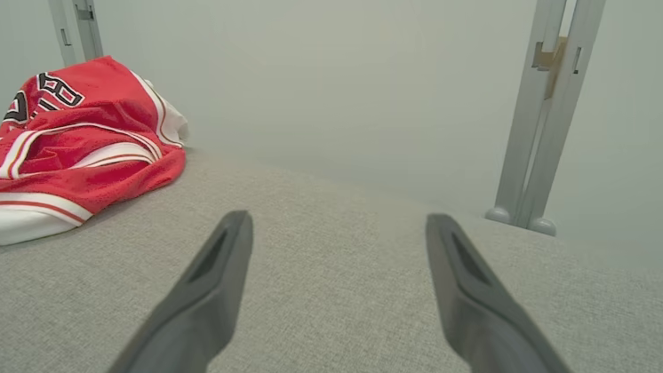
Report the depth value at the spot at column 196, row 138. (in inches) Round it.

39 inches

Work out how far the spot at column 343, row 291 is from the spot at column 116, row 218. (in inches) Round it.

9 inches

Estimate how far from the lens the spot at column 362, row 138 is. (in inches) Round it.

31 inches

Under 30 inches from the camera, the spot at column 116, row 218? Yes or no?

Yes

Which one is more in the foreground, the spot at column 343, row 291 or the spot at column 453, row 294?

The spot at column 453, row 294

